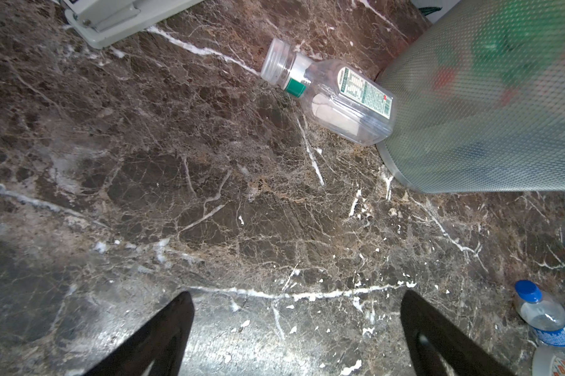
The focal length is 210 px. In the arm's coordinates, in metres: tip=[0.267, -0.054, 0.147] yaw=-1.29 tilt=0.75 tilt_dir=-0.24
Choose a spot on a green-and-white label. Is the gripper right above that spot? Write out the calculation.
Green-and-white label: pixel (356, 88)
Where the gripper would land: (236, 257)
Error right in the picture ≈ 0.112 m
Error up in the picture ≈ 0.168 m
Picture right, in the arm's axes = (cos(yaw), sin(yaw)) = (cos(-1.29), sin(-1.29)) = (0.277, -0.961)
Picture up, in the arm's axes = (-sin(yaw), cos(yaw)) = (0.961, 0.277)
Move = error right × picture right + error up × picture up = 0.112 × (0.277, -0.961) + 0.168 × (0.961, 0.277) = (0.192, -0.061) m
Target = tip + move = (0.267, -0.054) + (0.192, -0.061) = (0.459, -0.115) m
Distance to move = √(0.192² + (-0.061)²) = 0.201 m
Lined up (within 0.02 m)? 0.201 ≥ 0.02, so no
